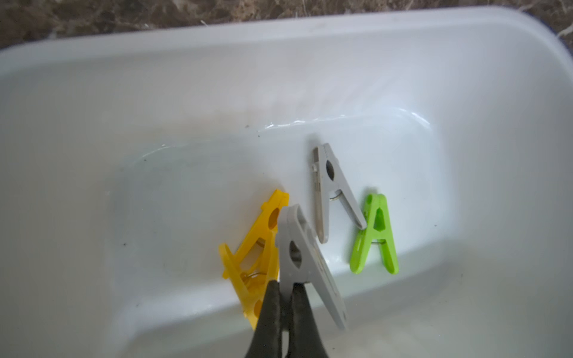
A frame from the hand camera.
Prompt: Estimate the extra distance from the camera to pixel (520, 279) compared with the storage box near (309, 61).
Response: Pixel (520, 279) sits 0.036 m further back.

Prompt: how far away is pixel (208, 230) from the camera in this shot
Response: That's 0.119 m.

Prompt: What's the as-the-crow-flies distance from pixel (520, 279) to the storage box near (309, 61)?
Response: Close to 0.161 m.

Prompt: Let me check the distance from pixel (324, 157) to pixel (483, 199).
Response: It's about 0.105 m.

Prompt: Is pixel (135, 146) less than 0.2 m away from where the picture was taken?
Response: yes

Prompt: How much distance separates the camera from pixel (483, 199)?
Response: Estimated at 0.126 m.

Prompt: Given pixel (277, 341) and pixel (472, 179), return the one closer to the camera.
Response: Pixel (277, 341) is nearer the lens.

